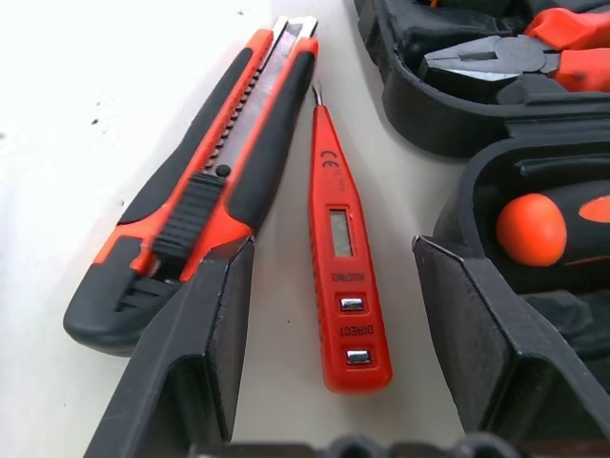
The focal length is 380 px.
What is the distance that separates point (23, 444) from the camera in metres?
0.091

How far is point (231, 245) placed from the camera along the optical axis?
0.335 feet

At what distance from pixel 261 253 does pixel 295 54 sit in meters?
0.084

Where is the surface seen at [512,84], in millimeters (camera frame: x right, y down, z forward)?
(75, -53, 136)

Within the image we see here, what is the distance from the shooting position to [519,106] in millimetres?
121

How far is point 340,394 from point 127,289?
0.204 ft

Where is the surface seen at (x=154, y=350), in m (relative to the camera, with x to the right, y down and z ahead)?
(-0.025, 0.020, 0.063)

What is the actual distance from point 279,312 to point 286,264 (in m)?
0.016

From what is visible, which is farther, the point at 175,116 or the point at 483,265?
the point at 175,116

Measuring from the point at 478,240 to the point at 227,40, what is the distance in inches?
5.52

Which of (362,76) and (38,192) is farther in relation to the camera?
(362,76)

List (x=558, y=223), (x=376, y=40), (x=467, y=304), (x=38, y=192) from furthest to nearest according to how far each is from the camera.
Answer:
(x=376, y=40)
(x=38, y=192)
(x=558, y=223)
(x=467, y=304)

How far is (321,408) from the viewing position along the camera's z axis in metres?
0.099

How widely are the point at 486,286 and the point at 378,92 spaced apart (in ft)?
0.369

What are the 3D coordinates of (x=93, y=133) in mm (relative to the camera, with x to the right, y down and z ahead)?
(-79, -36, 140)

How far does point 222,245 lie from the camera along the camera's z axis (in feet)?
0.335

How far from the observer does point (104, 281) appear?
0.098m

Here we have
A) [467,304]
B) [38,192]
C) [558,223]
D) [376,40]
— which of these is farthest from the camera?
[376,40]

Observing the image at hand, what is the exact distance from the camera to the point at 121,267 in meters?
0.100

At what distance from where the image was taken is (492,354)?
6.5cm

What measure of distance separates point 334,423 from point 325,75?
0.133 metres

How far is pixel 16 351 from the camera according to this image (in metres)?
0.101

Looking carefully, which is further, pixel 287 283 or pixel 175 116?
pixel 175 116
